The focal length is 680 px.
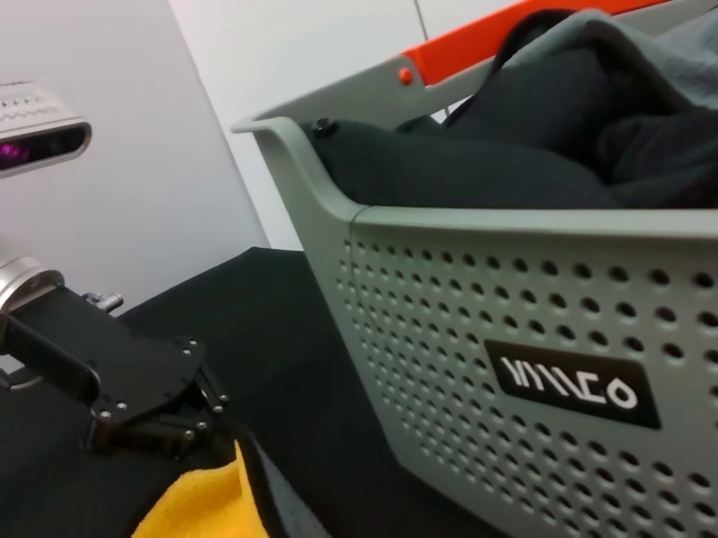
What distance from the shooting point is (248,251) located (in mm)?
920

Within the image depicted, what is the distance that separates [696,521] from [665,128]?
0.123 metres

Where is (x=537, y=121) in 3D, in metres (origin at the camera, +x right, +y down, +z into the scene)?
(0.064, -0.056, 0.254)

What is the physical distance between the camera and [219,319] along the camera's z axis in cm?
70.7

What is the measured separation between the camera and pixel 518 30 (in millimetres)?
386

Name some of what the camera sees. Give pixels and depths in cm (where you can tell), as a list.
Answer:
- towel (202, 504)
- box (449, 303): 23.4 cm

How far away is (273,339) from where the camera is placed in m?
0.616

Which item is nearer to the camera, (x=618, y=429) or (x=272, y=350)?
(x=618, y=429)

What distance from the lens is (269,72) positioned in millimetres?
741

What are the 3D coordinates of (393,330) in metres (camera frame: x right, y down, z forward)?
(0.011, 0.024, 0.279)

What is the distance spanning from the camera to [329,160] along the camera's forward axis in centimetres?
26.2

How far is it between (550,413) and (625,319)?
0.186 ft

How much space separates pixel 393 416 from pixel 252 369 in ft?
0.850

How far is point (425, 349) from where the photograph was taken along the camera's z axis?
269mm

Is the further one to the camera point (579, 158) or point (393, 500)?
point (393, 500)

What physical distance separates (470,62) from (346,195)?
0.567 ft

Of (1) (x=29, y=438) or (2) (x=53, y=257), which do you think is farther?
(2) (x=53, y=257)

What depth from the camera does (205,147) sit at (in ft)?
2.831
